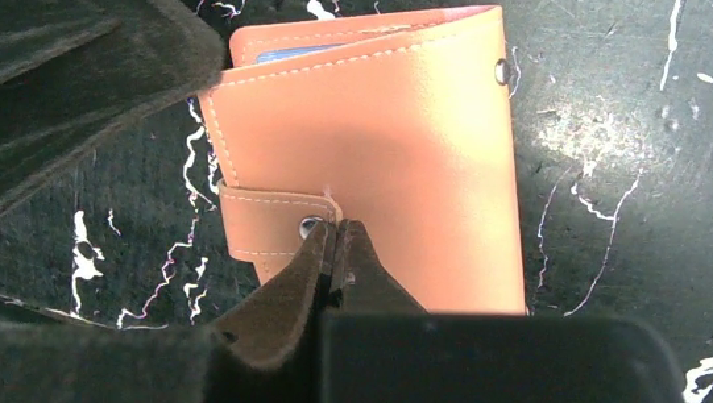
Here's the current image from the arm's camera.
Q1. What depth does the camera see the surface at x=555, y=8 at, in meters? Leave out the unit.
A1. 0.141

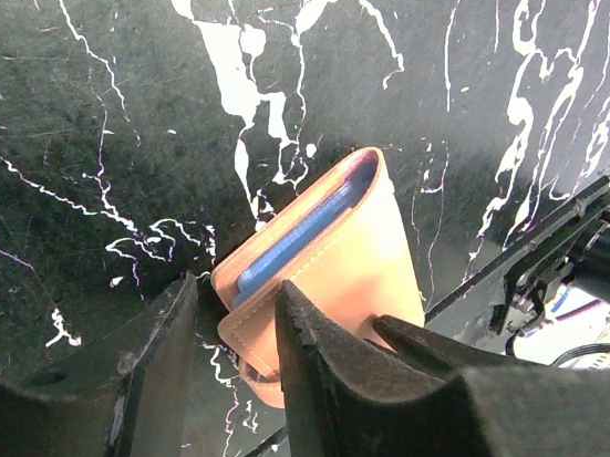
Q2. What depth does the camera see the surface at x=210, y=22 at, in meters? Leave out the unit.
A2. 0.111

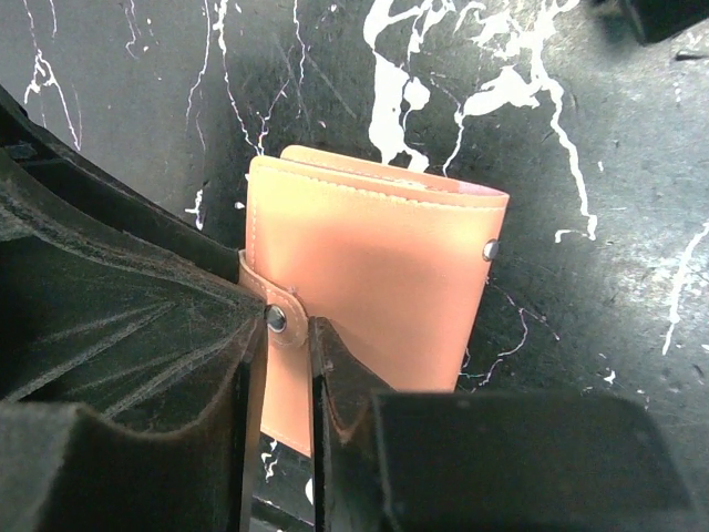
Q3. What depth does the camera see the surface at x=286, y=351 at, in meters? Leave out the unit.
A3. 0.162

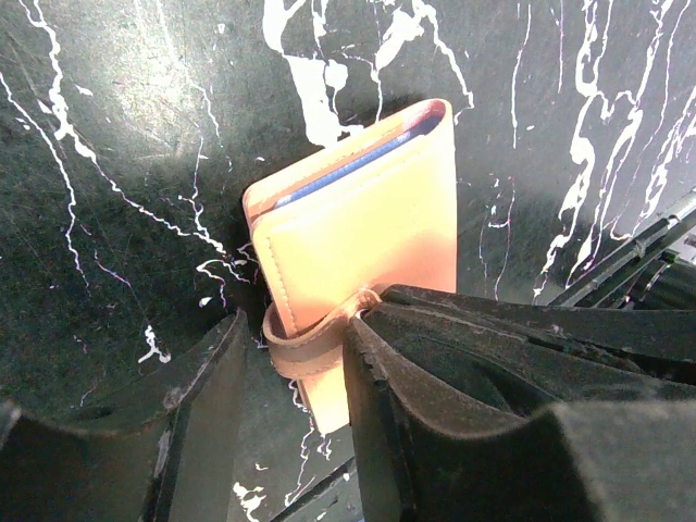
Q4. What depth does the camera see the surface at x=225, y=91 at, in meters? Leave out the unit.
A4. 0.111

